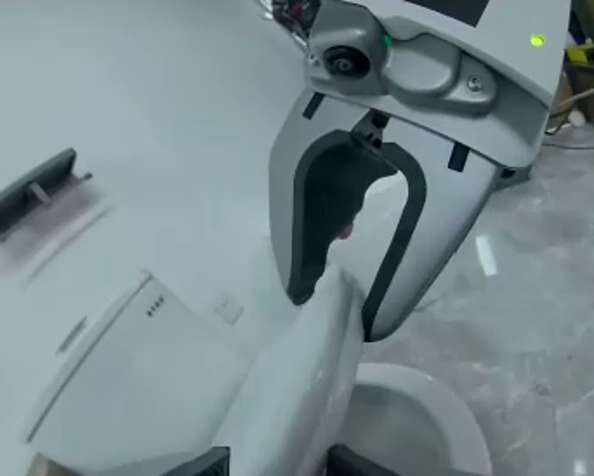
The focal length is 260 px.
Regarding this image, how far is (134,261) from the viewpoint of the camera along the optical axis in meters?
0.672

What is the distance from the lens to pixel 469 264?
94.2 cm

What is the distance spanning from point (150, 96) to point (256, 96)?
70.3cm

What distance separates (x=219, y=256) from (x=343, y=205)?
79.2 centimetres

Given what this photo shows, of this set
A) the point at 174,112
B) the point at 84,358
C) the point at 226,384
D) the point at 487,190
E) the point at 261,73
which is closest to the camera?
the point at 487,190

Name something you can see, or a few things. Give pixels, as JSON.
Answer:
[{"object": "seat ring", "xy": [421, 424]}]

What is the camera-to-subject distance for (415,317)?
2.959 feet

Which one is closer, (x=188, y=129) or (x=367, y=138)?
(x=367, y=138)

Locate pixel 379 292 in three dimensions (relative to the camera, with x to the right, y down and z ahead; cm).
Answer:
(3.8, 2.4, 11.7)

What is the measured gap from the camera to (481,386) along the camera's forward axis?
551 millimetres

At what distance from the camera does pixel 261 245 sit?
1.063m

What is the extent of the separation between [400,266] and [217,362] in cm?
46.7

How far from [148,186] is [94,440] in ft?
2.434

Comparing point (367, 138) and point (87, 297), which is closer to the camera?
point (367, 138)

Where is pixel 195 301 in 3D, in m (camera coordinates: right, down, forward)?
(-0.314, 0.185, 0.757)

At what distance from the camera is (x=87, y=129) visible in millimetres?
720

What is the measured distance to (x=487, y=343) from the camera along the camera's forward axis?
0.645 metres

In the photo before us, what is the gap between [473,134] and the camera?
3.60 inches
